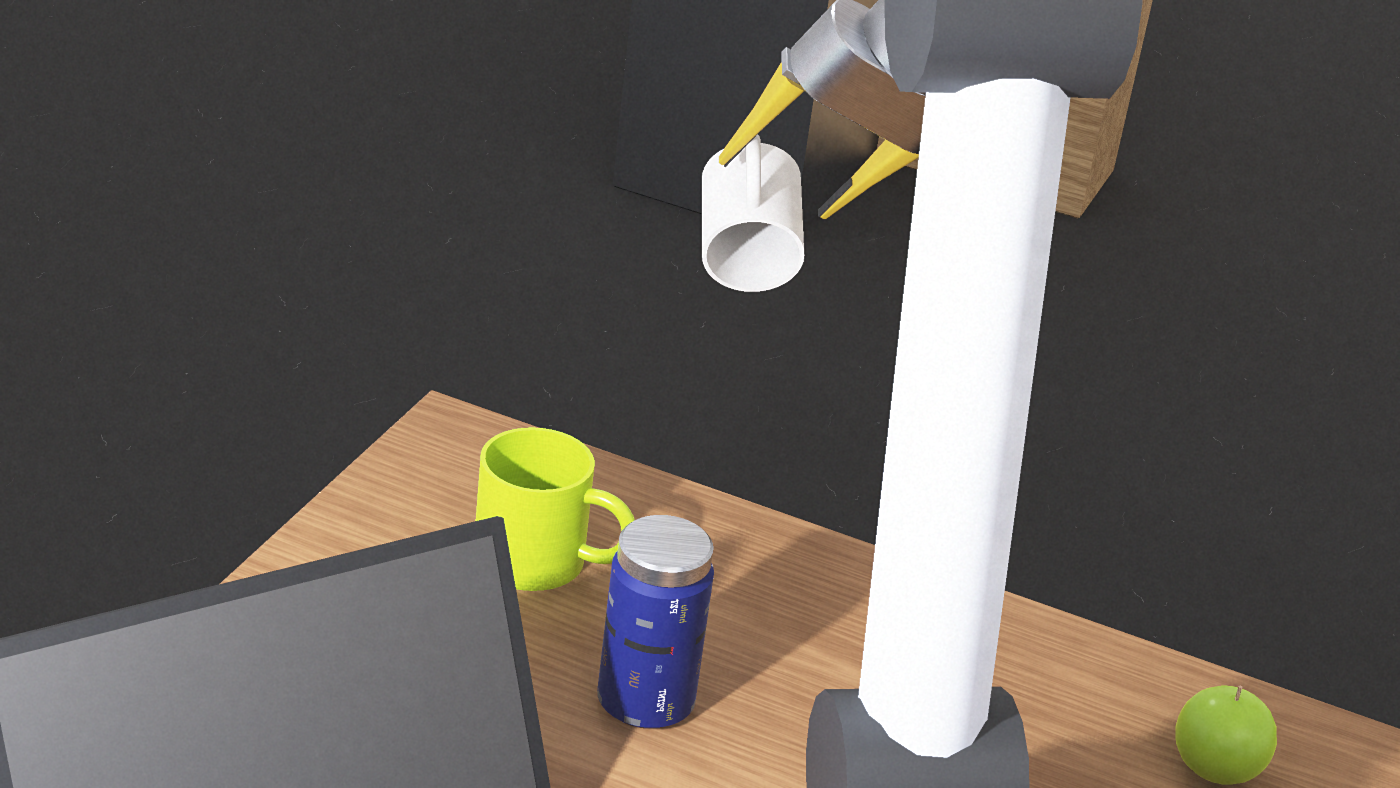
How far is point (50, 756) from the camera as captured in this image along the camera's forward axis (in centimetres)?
123.8

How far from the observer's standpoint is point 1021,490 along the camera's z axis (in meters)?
3.043

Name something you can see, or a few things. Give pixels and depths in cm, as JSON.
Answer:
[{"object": "mug", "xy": [544, 515], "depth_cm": 155.7}]

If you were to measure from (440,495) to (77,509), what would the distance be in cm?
124.6

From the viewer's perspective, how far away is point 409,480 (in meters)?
1.679

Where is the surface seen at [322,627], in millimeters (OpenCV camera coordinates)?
(-204, 126, 1310)

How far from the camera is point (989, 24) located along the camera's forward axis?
1108 mm

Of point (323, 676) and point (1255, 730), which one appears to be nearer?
point (323, 676)

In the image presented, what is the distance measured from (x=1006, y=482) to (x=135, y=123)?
262.5 centimetres

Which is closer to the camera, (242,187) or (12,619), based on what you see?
(12,619)

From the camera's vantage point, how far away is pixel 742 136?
1608 mm

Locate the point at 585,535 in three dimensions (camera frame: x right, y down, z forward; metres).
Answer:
(-0.076, 0.094, 1.600)

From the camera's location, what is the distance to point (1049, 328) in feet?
11.136

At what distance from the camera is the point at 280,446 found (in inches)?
115.80

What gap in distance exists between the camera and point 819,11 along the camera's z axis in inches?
130.89

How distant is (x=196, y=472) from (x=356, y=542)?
131.8 cm

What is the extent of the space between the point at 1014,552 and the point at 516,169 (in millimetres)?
1085
